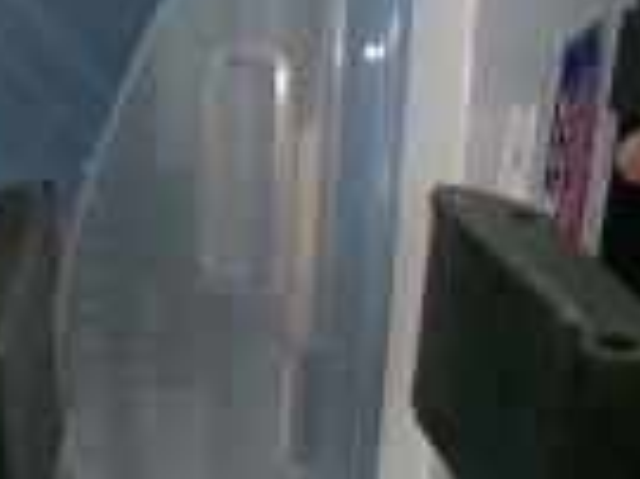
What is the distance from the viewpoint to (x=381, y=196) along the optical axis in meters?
0.120

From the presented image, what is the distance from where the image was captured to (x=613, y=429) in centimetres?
8.5

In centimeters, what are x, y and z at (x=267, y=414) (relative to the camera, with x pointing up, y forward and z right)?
(-2.3, 13.1, -0.7)

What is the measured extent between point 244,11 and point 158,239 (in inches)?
1.29

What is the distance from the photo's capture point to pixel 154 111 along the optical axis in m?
0.130

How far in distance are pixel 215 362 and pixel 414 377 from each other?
0.026 m

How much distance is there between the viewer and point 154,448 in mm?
145

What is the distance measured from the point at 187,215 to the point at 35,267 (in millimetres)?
31

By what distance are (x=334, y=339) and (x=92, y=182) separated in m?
0.042

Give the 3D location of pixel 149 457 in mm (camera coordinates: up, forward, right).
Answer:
(-32, 146, -25)

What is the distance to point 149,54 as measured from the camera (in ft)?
0.423

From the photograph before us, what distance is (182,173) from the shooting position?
129mm

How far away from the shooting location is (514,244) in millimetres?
104

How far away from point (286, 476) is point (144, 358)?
2.6 cm

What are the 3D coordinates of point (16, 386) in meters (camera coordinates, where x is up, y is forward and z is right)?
(-0.013, 0.085, -0.026)

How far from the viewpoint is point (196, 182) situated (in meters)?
0.128

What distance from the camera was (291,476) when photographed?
0.132m
